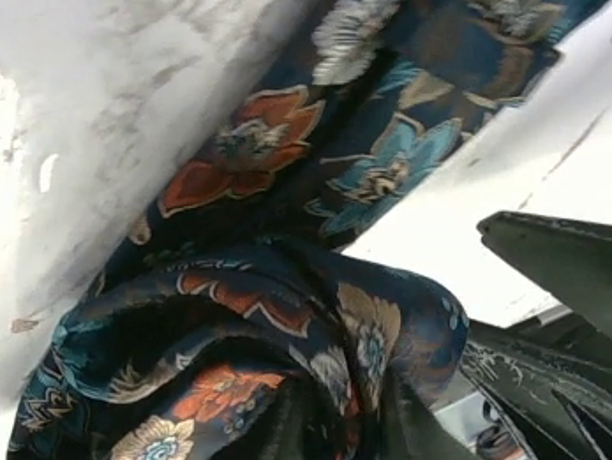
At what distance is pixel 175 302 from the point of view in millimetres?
132

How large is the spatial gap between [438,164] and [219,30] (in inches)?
2.39

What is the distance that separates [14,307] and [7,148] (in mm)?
47

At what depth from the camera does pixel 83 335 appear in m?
0.136

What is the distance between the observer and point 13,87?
102 mm

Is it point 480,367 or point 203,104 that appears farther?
point 480,367

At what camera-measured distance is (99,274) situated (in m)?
0.150

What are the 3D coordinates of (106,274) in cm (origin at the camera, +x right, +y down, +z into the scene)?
(-4.2, 0.9, 14.8)

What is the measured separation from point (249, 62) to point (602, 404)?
115 mm

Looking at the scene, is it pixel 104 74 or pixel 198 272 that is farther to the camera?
pixel 198 272

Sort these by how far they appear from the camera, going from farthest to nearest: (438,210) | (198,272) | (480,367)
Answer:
(438,210)
(480,367)
(198,272)

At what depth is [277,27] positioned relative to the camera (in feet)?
0.388

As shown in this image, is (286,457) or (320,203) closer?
(286,457)

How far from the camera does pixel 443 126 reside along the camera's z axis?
0.140m

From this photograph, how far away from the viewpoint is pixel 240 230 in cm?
14.9

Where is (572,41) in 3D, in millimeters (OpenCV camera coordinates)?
(66, -47, 172)

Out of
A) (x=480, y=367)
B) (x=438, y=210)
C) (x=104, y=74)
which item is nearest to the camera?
(x=104, y=74)

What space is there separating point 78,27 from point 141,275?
2.01 inches

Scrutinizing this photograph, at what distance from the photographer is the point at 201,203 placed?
0.449 ft

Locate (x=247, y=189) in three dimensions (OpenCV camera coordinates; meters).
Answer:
(-0.011, -0.008, 0.139)

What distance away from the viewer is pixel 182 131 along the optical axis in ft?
0.418

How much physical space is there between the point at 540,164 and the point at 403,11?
0.136 meters

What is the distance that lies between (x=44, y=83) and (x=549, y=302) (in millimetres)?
401
